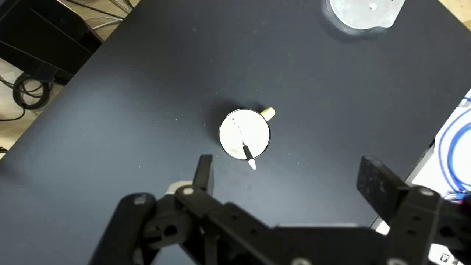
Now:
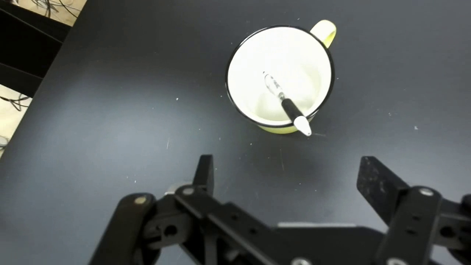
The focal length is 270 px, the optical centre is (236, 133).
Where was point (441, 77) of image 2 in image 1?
[315, 141]
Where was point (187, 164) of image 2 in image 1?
[176, 161]
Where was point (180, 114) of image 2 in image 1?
[176, 129]
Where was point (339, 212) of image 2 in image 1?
[255, 198]
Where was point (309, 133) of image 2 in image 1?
[254, 168]
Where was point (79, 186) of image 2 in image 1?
[96, 163]
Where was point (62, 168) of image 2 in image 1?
[83, 148]
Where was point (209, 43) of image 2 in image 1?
[202, 89]
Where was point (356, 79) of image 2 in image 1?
[278, 132]
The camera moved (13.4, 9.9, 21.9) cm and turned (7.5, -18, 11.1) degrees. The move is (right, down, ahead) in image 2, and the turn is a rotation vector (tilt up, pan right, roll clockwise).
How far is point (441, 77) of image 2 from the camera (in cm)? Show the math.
In image 1: (315, 141)
Lens distortion: small
Corrected for the turn = (315, 141) rotated by (-7.5, 18, -11.1) degrees = (425, 154)
Disparity in y = 154 - 77 = 77 px
Pixels from centre = 154 - 133 = 21 px
Depth = (focal length * move down - pixels from centre * move ahead) / disparity = (270 * 9.9 - 21 * 21.9) / 77 = (2673 - 459.9) / 77 = 2213.1 / 77 = 28.7 cm
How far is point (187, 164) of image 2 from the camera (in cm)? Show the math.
In image 1: (176, 161)
Lens distortion: small
Corrected for the turn = (176, 161) rotated by (-7.5, 18, -11.1) degrees = (271, 200)
Disparity in x = 271 - 187 = 84 px
Pixels from centre = 271 - 236 = 35 px
Depth = (focal length * move right - pixels from centre * move ahead) / disparity = (270 * 13.4 - 35 * 21.9) / 84 = (3618 - 766.5) / 84 = 2851.5 / 84 = 33.9 cm
